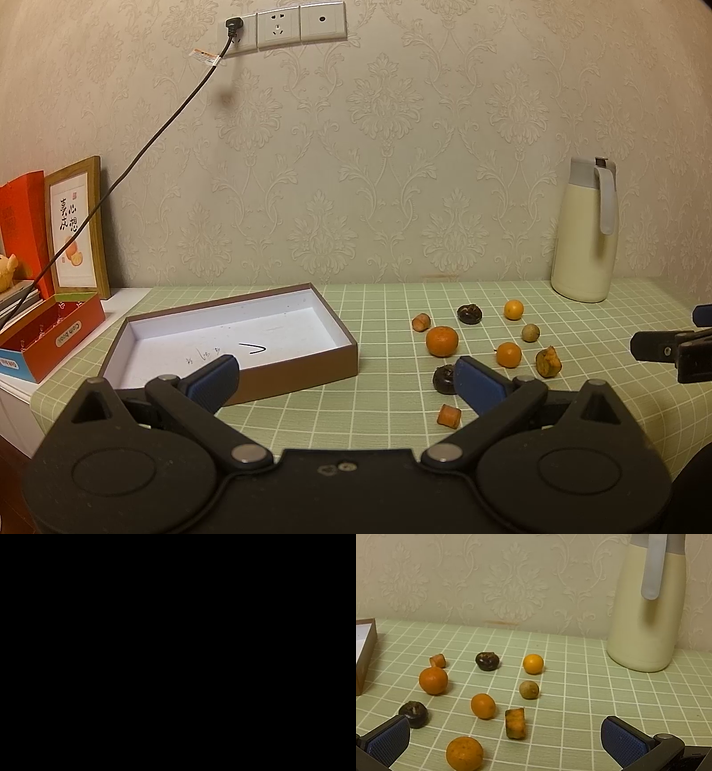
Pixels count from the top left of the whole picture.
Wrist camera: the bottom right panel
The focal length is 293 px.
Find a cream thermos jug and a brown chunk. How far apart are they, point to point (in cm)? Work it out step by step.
Cream thermos jug: at (647, 596), depth ≈ 38.7 cm
Brown chunk: at (514, 723), depth ≈ 33.6 cm
Offset in the image plane ≈ 25.4 cm
Depth offset = 38.7 - 33.6 = 5.1 cm
Total distance = √(offset in the image plane² + depth offset²) = √(25.4² + 5.1²) = 25.9 cm
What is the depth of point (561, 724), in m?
0.374
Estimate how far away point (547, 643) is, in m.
0.578
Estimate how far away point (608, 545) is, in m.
0.533
